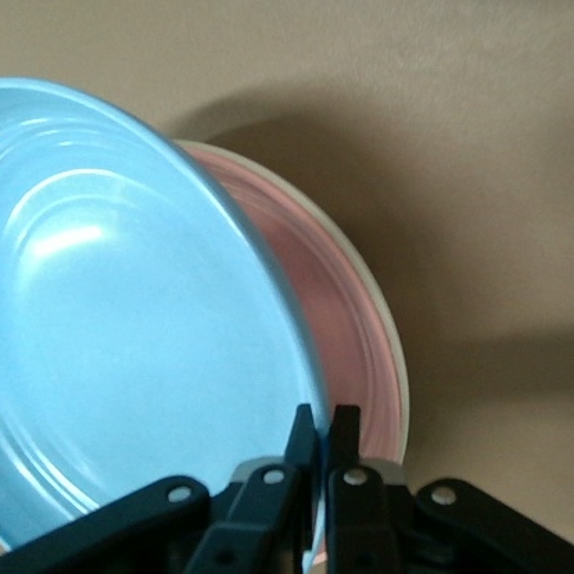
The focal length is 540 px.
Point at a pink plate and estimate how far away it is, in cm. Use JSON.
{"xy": [337, 290], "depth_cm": 19.1}
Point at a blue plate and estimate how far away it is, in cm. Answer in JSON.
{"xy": [115, 344], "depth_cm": 19.2}
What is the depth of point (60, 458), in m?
0.22
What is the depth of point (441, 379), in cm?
22.0
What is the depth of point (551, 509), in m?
0.22
